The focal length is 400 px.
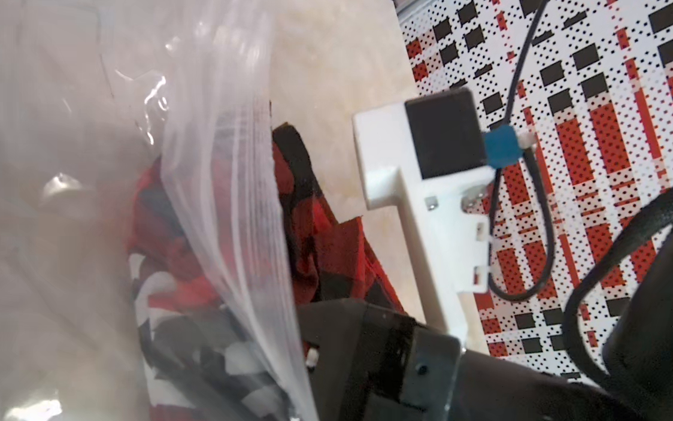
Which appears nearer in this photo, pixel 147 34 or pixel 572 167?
pixel 147 34

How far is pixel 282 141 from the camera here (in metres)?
0.27

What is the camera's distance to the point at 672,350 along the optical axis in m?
0.10

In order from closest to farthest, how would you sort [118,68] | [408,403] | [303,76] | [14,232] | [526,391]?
[408,403] → [526,391] → [14,232] → [118,68] → [303,76]

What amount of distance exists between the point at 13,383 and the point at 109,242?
0.198ft

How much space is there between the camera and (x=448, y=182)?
0.15m

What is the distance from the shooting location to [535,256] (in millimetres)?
499

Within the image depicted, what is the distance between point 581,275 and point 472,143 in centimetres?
40.9

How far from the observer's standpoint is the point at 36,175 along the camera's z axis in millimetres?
158

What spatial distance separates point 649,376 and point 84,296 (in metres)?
0.19

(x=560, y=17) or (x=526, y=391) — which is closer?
(x=526, y=391)

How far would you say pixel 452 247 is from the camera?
0.16 metres

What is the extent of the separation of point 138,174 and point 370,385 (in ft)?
0.48

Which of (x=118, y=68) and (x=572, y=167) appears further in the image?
(x=572, y=167)

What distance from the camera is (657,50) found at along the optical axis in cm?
42.9

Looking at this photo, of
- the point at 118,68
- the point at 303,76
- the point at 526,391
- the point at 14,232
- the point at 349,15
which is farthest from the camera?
the point at 349,15

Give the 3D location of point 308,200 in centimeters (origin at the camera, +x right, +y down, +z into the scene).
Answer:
(-1.9, -0.5, 26.9)

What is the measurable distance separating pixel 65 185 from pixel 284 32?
0.20 m

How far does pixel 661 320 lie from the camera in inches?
4.15

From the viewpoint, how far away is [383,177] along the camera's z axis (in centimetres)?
15.2

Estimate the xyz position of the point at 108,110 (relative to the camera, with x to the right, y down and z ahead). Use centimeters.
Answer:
(-10.5, -4.2, 19.0)

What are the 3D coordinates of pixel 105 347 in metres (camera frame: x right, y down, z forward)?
(-0.094, 0.052, 0.156)
